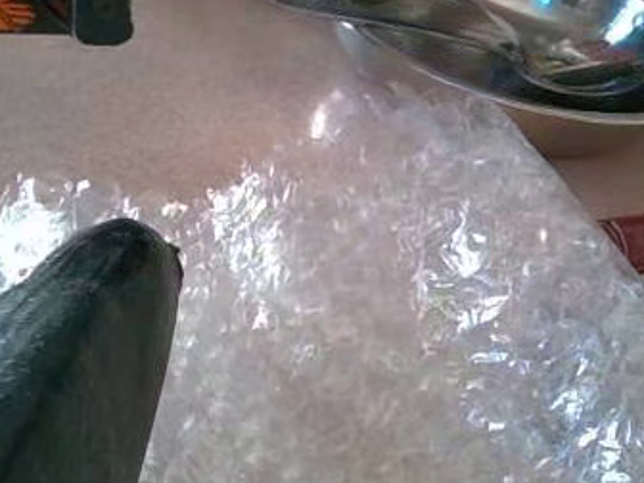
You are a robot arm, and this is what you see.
farther from camera: the spot at pixel (131, 83) than the bubble wrap @ (420, 351)? (Y/N)
Answer:
Y
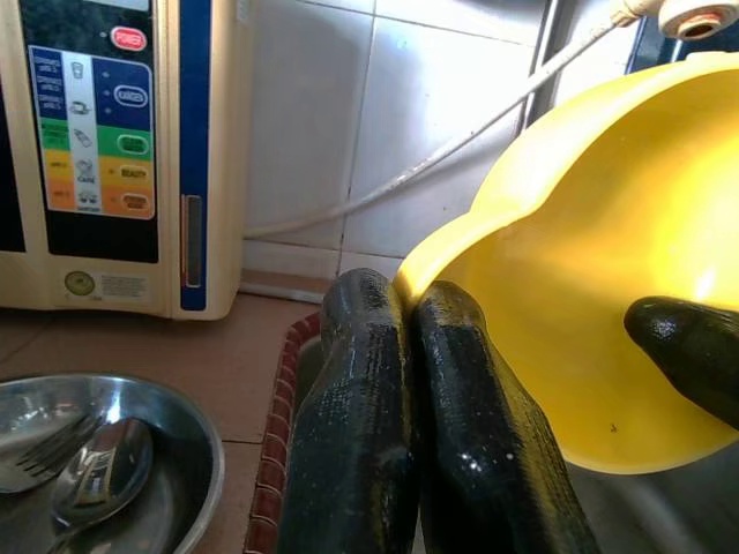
farther from camera: the lip @ (433, 271) than the spot at pixel (625, 404)? (Y/N)
Answer:
N
